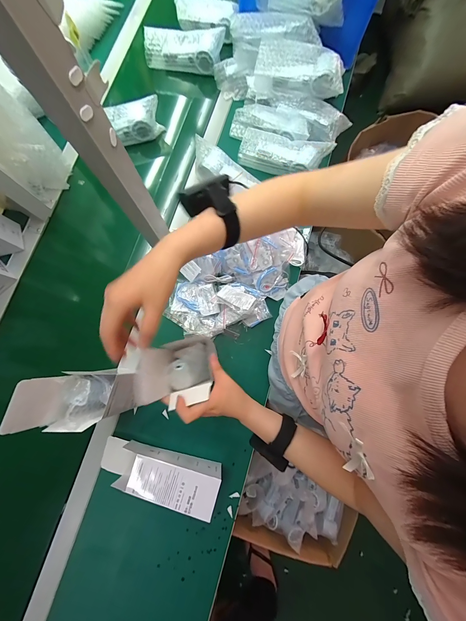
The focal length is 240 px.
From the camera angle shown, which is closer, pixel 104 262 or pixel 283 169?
pixel 283 169

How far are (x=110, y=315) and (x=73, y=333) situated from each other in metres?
0.72

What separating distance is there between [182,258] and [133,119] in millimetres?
563

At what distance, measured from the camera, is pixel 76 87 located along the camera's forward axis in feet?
0.73

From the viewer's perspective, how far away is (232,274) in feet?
1.85

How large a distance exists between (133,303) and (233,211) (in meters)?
0.16

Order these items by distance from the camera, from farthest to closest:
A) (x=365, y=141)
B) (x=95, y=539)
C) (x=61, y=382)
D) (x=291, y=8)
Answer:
1. (x=365, y=141)
2. (x=291, y=8)
3. (x=95, y=539)
4. (x=61, y=382)

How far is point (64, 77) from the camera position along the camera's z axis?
0.21 meters

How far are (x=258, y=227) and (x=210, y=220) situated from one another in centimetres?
7.6

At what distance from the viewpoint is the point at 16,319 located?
26.33 inches

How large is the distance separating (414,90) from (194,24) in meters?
1.40

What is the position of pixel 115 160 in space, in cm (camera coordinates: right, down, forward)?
(-14.6, -18.7, 30.1)

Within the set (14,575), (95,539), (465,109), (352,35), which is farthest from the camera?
(14,575)

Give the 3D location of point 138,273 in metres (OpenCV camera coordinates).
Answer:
(-0.099, -0.039, 0.255)

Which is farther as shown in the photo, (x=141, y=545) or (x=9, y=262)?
(x=9, y=262)

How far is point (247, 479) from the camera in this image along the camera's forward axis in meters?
0.91

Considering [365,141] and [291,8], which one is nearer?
[291,8]

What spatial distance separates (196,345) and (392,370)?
0.910 ft

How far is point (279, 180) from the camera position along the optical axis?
31.0cm

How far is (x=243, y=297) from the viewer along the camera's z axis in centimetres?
53.4

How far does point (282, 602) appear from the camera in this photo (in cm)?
117.5

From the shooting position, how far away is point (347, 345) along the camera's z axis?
0.23 meters

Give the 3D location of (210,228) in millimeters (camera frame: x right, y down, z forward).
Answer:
(-26, -93, 273)
